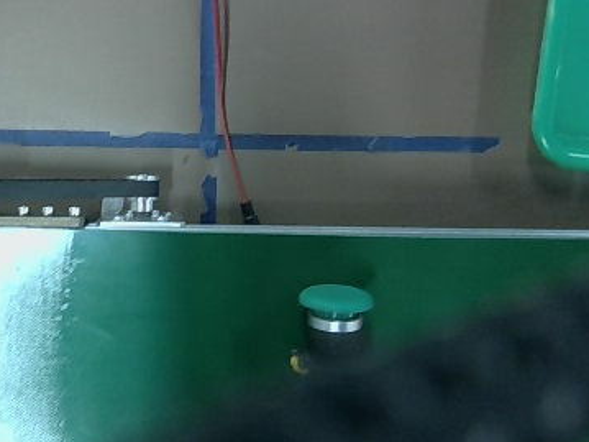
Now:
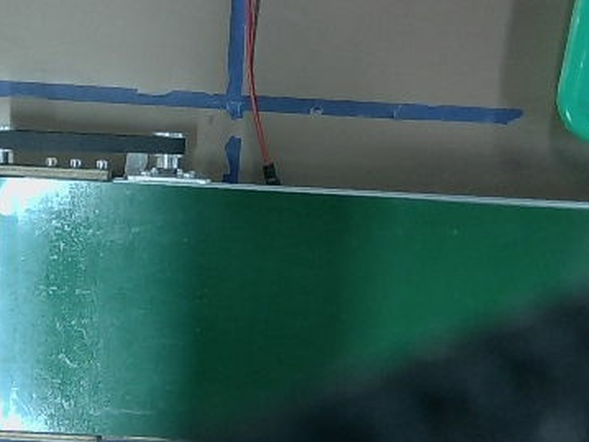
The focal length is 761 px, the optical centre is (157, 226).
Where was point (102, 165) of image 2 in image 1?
[74, 211]
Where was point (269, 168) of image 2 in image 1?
[247, 206]
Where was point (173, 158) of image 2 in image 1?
[147, 201]
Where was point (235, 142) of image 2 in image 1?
[211, 181]
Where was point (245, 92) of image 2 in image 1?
[218, 131]
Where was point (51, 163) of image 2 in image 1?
[23, 212]
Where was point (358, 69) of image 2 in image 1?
[331, 103]
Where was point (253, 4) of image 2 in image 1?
[223, 42]
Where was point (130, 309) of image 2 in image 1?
[109, 357]
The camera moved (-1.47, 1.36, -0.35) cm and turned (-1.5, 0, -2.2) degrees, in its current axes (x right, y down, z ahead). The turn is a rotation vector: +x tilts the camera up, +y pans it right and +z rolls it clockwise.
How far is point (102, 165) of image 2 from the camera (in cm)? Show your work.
Match in image 1: (74, 211)
Lens distortion: small
Without the rotation = (74, 211) rotated by (1.5, 0, 2.2) degrees = (75, 188)
Shift in x = 75 − 102 = -27 px
Pixels from centre = 75 − 157 = -82 px
Depth = (focal length × move right − pixels from centre × move ahead) / shift = (761 × (-1.47) − (-82) × (-0.35)) / (-27) = (-1118.67 − 28.7) / (-27) = -1147.37 / (-27) = 42.5 cm
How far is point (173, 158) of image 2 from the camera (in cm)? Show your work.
Match in image 1: (147, 201)
Lens distortion: small
Without the rotation = (147, 201) rotated by (1.5, 0, 2.2) degrees = (148, 181)
Shift in x = 148 − 173 = -25 px
Pixels from centre = 148 − 157 = -9 px
Depth = (focal length × move right − pixels from centre × move ahead) / shift = (761 × (-1.47) − (-9) × (-0.35)) / (-25) = (-1118.67 − 3.15) / (-25) = -1121.82 / (-25) = 44.9 cm
